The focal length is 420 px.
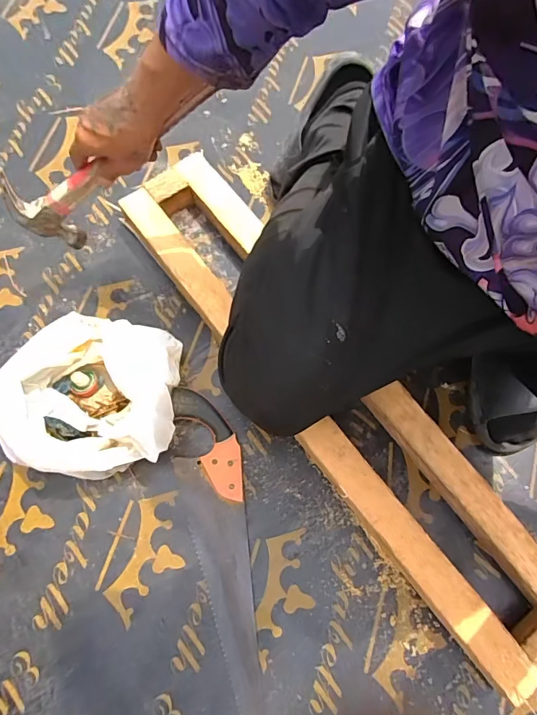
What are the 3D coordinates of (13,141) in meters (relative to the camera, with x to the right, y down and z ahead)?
(-0.425, -0.358, 0.765)

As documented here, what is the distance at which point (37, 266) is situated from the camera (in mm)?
689

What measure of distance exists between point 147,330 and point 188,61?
1.081ft

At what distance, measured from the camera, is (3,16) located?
85.1cm

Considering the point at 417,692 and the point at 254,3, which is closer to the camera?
the point at 254,3

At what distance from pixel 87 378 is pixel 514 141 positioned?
1.857ft

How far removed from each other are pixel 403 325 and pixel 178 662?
48.8cm

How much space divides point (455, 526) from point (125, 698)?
472 mm

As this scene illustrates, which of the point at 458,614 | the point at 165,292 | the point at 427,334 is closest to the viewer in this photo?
the point at 427,334

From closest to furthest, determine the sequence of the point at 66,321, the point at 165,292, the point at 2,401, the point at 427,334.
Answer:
the point at 427,334 → the point at 2,401 → the point at 66,321 → the point at 165,292

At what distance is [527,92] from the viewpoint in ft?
0.56

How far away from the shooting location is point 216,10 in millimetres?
333

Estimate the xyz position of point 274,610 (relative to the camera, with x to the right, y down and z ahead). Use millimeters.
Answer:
(8, 330, 524)

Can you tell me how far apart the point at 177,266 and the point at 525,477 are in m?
0.59

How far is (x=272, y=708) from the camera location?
1.599ft

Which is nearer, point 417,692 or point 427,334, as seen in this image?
point 427,334

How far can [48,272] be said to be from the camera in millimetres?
677

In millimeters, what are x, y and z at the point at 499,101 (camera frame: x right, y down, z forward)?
(110, -120, 200)

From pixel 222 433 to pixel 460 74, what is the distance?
17.98 inches

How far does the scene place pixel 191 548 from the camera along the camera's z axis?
0.55m

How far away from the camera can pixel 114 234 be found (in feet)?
2.31

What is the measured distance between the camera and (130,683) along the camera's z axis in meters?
0.50

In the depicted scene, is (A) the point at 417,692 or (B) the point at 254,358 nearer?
(B) the point at 254,358
